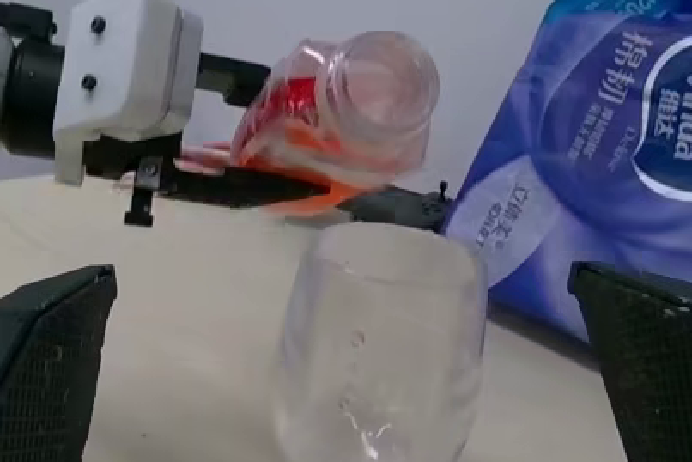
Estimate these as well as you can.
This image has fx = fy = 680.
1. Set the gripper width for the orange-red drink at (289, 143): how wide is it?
Around 6.3 centimeters across.
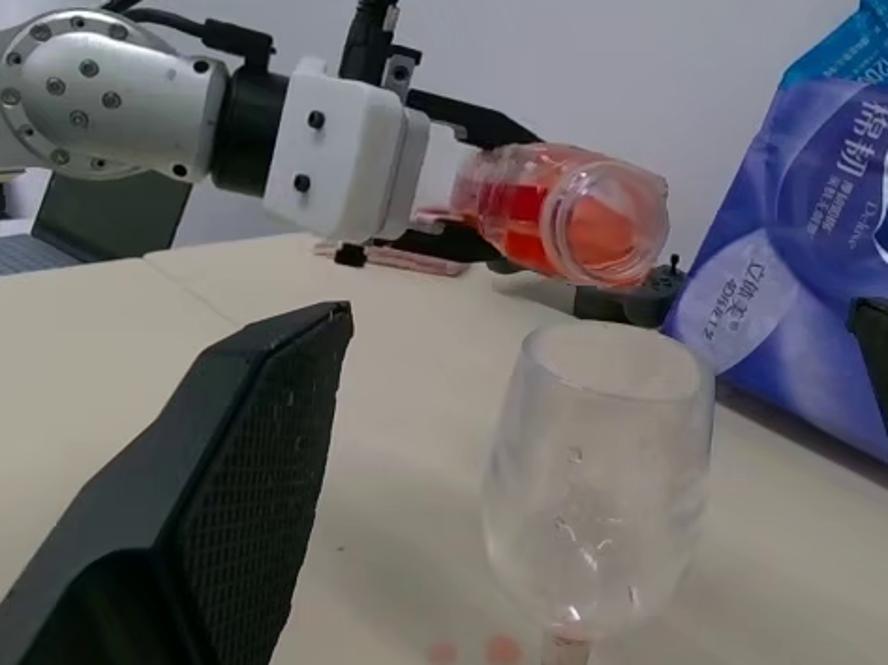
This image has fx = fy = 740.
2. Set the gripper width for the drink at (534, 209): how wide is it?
Around 4.8 centimeters across.
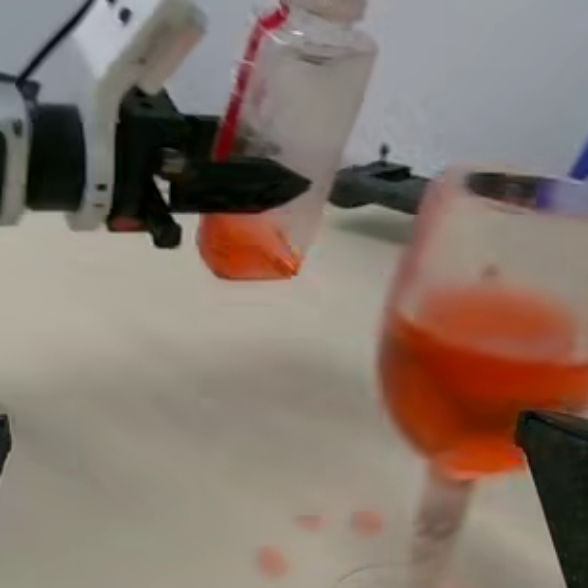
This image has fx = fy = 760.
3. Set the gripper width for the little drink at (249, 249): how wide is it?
Around 5.2 centimeters across.
